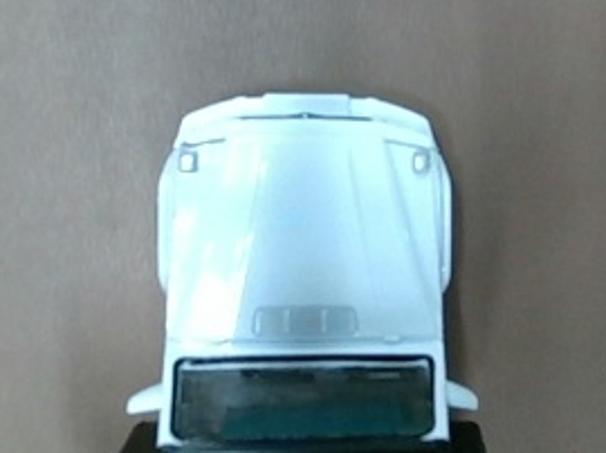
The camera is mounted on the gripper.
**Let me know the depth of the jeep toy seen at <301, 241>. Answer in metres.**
0.145 meters.

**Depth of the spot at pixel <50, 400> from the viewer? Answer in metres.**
0.179 meters.

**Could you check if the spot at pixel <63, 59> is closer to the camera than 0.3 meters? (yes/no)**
Yes.

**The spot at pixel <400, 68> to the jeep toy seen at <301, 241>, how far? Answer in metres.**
0.044 meters.

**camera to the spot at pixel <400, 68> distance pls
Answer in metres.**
0.167 meters.

